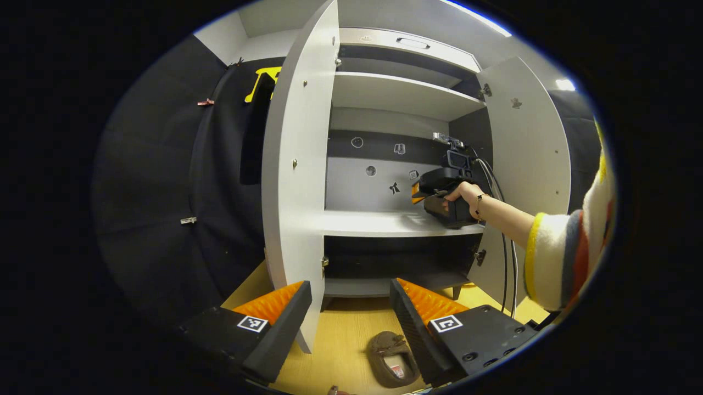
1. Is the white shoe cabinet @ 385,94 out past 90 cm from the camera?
No.
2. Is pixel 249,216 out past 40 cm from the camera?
Yes.
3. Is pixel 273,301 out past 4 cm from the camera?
Yes.
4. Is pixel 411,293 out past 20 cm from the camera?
No.
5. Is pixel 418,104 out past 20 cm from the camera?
Yes.
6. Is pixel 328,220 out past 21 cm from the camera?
Yes.
